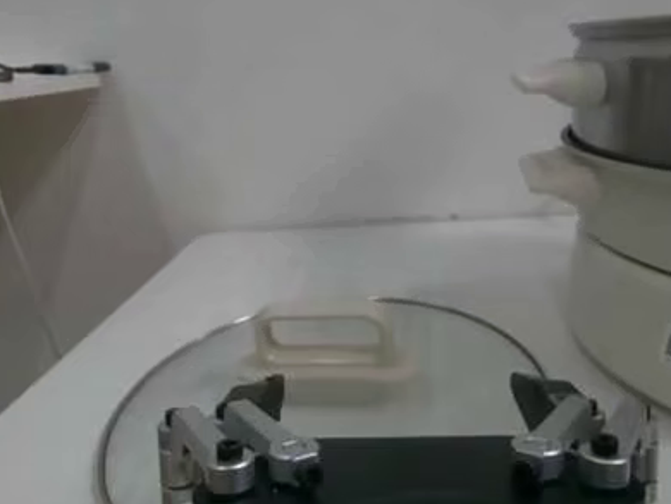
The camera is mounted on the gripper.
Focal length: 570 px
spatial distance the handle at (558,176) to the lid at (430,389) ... 16.3 cm
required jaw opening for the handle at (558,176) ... 3.1 cm
